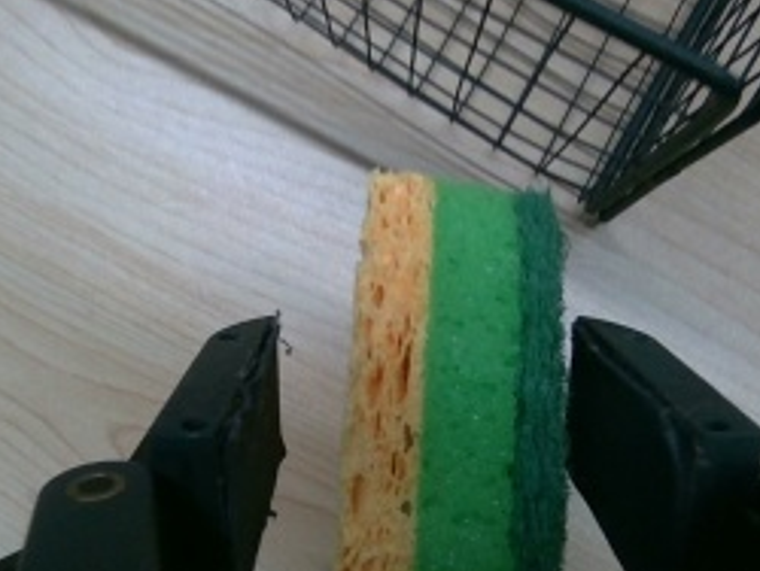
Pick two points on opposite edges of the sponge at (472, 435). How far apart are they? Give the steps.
Physical span ≈ 2.6 cm
Edges: (345, 428), (563, 441)
Span in pixels = √((563 - 345)² + (441 - 428)²) = 218 px
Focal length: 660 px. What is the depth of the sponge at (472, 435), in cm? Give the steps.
Distance from the camera = focal length · physical span / span in pixels = 660 · 2.6 / 218 = 7.9 cm
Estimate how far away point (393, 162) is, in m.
0.179
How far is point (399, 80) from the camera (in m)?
0.179
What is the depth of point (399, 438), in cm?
7.6
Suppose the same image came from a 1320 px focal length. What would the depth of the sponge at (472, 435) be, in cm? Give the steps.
Distance from the camera = focal length · physical span / span in pixels = 1320 · 2.6 / 218 = 15.7 cm
